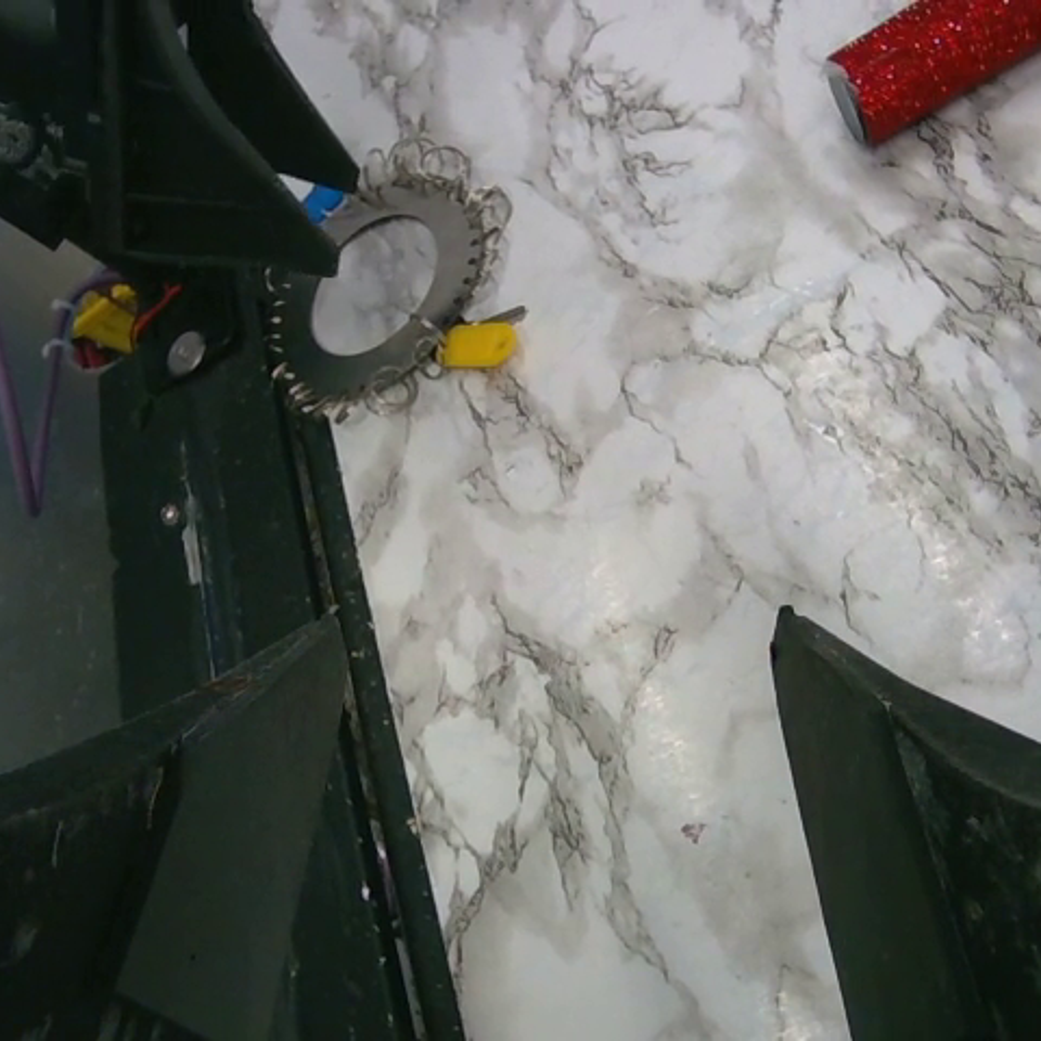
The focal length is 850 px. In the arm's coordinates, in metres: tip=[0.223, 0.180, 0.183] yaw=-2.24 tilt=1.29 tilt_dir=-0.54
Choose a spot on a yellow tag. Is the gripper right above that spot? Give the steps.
Yellow tag: at (482, 345)
Where the gripper would land: (768, 752)
Offset right in the picture: about -0.115 m
Offset up in the picture: about 0.190 m
Picture right, in the arm's axes = (cos(yaw), sin(yaw)) = (cos(-2.24), sin(-2.24)) = (-0.620, -0.784)
Picture up, in the arm's axes = (-sin(yaw), cos(yaw)) = (0.784, -0.620)
Move = offset right * picture right + offset up * picture up = -0.115 * (-0.620, -0.784) + 0.190 * (0.784, -0.620) = (0.220, -0.028) m
New position = tip + move = (0.223, 0.180) + (0.220, -0.028) = (0.443, 0.152) m
Distance to move = sqrt(0.220^2 + (-0.028)^2) = 0.222 m
Lined up (within 0.02 m)? 0.222 >= 0.02, so no
